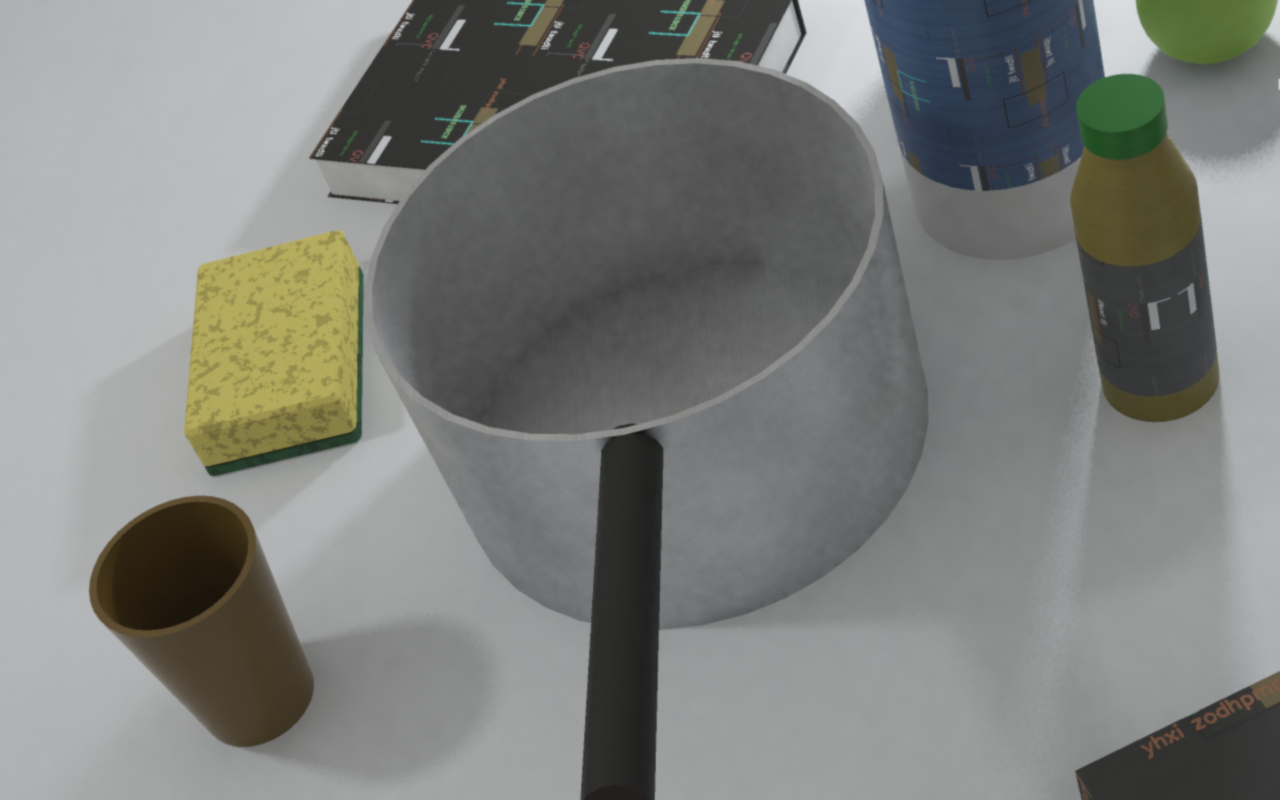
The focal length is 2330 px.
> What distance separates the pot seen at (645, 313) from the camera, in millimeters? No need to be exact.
999
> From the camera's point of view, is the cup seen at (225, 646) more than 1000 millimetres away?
no
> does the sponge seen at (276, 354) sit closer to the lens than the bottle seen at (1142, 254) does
no
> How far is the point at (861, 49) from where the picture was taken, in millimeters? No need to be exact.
1086
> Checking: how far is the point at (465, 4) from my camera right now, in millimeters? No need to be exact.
1146
